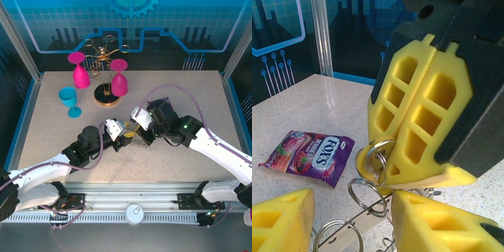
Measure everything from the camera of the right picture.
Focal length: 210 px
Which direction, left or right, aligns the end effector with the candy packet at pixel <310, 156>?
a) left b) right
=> a)
